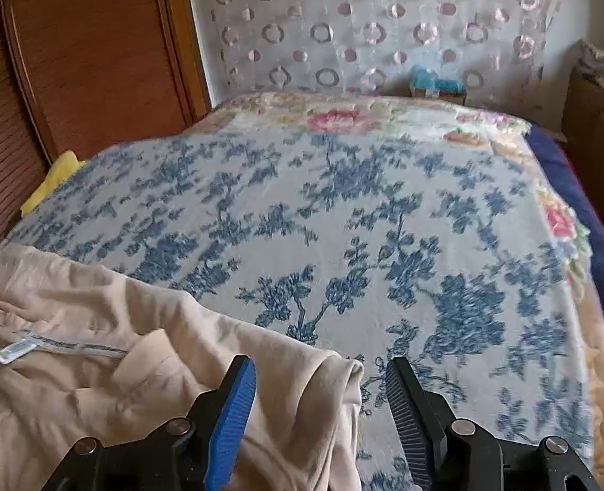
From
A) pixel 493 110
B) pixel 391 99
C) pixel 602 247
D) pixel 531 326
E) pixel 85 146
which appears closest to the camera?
pixel 531 326

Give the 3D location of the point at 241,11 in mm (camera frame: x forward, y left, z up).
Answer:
(1791, 424, 1585)

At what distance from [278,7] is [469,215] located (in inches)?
83.27

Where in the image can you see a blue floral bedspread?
(350, 217)

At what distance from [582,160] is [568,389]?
187.5 centimetres

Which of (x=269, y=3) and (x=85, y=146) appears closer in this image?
(x=85, y=146)

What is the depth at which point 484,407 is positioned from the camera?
0.495 feet

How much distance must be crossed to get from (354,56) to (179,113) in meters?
1.153

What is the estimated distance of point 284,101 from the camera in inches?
54.98

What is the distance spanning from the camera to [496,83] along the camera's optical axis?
158.5 cm

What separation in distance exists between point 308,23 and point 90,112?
57.94 inches

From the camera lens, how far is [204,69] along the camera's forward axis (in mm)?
2149

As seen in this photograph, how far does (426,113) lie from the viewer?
1.163m

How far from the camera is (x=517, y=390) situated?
0.505 feet

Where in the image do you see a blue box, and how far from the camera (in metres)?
(435, 82), 1.658 metres

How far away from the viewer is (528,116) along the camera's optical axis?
1.606 m

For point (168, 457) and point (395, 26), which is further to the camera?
point (395, 26)

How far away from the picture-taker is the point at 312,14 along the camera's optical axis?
1.707 m

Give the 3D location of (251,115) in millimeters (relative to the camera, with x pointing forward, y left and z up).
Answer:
(1269, 207, 533)
